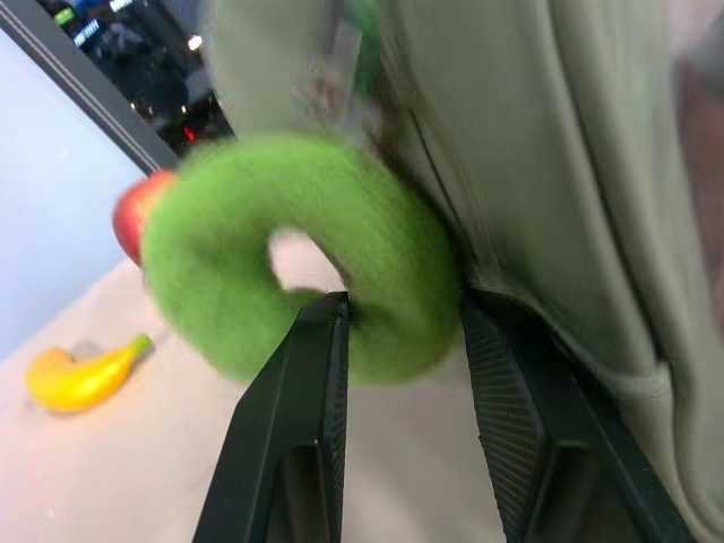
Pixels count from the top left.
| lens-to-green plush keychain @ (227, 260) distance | 0.095 m |
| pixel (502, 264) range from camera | 0.077 m |
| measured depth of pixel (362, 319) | 0.099 m |
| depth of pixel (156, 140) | 0.706 m |
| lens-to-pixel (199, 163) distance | 0.091 m |
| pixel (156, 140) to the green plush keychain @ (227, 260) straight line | 0.711 m |
